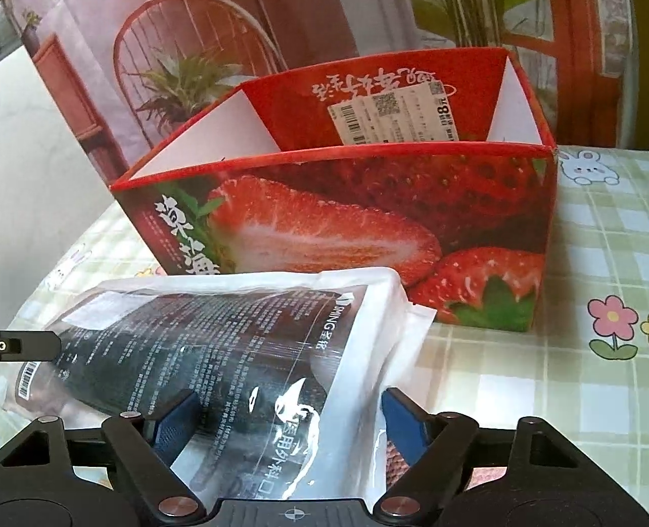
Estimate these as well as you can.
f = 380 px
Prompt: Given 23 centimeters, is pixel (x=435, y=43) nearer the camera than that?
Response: Nope.

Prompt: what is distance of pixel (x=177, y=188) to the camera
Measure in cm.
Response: About 24.1 centimeters.

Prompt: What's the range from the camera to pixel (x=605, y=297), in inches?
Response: About 8.6 inches.

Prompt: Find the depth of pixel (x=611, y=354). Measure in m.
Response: About 0.186 meters.

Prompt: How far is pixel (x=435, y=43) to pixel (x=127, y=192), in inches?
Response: About 17.3 inches.

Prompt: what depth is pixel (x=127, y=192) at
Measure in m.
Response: About 0.264 meters.

